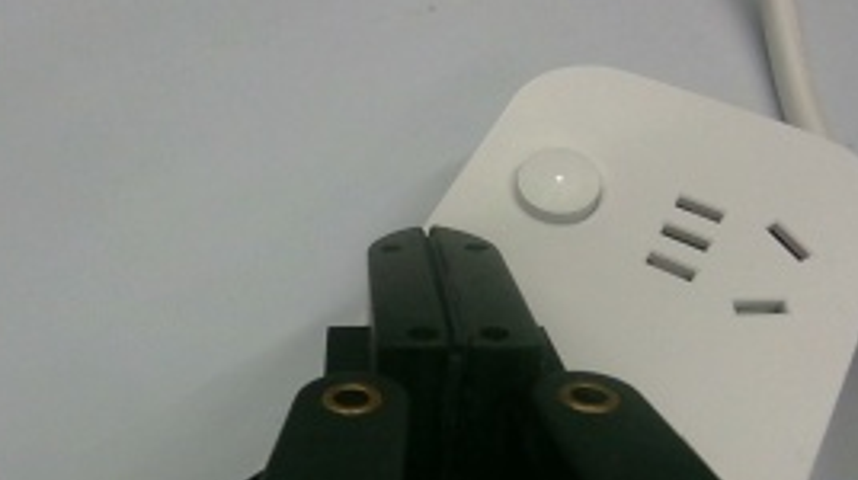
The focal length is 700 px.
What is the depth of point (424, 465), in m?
0.08
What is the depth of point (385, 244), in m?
0.11
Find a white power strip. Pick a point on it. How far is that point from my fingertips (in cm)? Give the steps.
Where the fingertips would meet: pixel (440, 339), depth: about 11.2 cm
White power strip: pixel (693, 312), depth: about 10.9 cm
Ahead = object depth - fingertip depth = 10.9 - 11.2 = -0.3 cm
Right of the fingertips: about 4.0 cm
Down from the fingertips: about -0.4 cm
Total distance = sqrt(ahead^2 + right^2 + down^2) = sqrt((-0.3)^2 + 4.0^2 + (-0.4)^2) = 4.0 cm
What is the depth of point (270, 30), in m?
0.20
